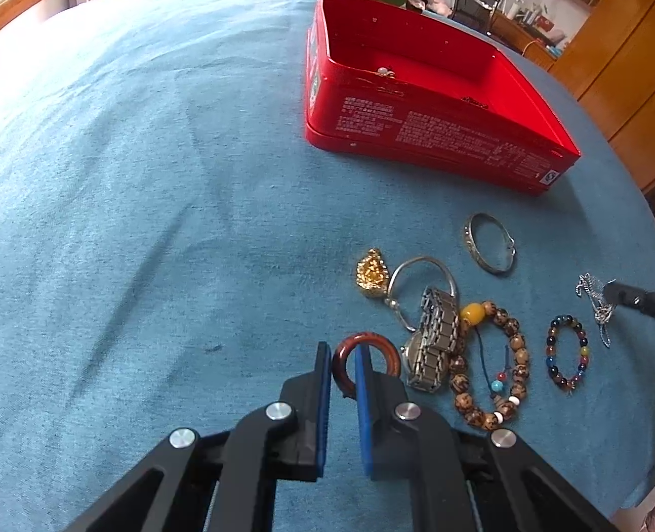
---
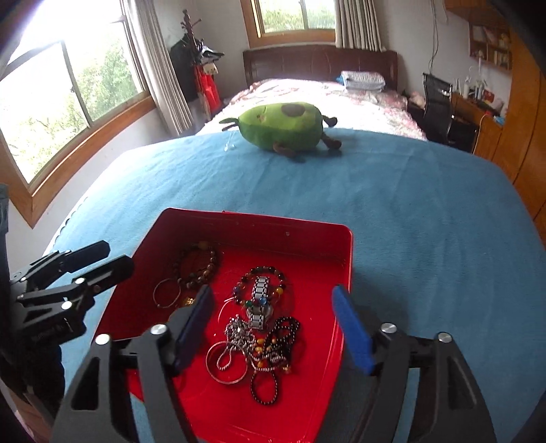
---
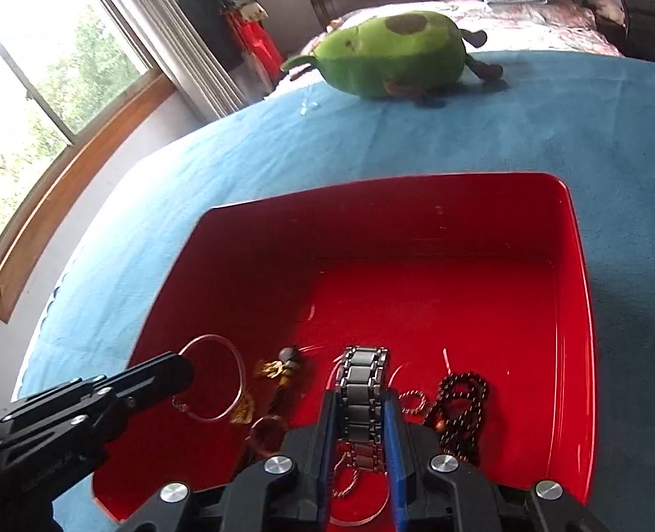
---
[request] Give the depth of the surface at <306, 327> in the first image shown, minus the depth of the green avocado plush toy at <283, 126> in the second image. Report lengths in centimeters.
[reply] -21.8
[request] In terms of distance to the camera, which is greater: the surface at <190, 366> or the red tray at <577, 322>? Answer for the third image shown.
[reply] surface at <190, 366>
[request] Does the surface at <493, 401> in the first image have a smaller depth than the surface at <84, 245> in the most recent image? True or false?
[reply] True.
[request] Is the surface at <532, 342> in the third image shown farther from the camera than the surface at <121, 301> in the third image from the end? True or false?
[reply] True.
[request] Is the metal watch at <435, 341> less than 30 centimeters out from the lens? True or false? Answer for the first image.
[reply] True.
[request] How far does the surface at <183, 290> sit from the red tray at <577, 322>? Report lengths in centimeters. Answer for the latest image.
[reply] 24.5
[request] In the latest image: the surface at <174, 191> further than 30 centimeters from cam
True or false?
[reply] True.
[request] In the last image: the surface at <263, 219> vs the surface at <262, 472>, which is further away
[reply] surface at <263, 219>
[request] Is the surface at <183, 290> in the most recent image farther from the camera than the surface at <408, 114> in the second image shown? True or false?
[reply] False.
